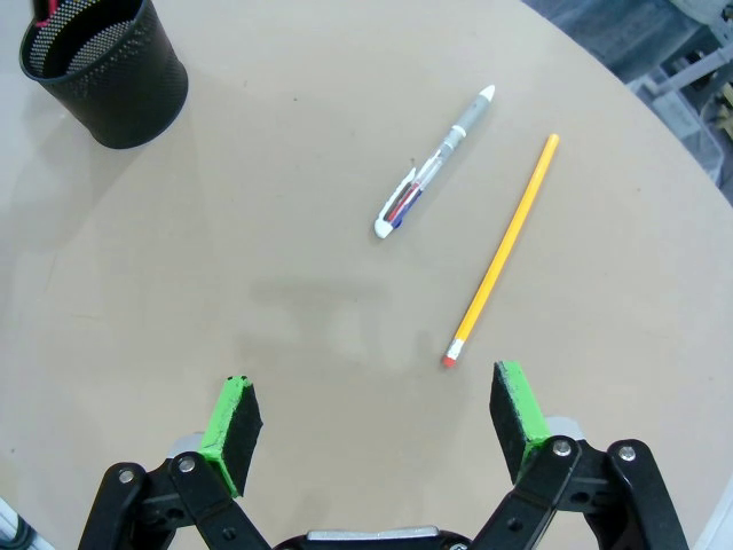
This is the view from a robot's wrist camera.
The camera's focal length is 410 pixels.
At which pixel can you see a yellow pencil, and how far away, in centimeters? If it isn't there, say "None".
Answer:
497,266, 25.9 cm
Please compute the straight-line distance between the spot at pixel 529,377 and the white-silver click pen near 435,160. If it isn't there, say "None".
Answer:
Just about 15.6 cm.
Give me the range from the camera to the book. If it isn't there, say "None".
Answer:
None
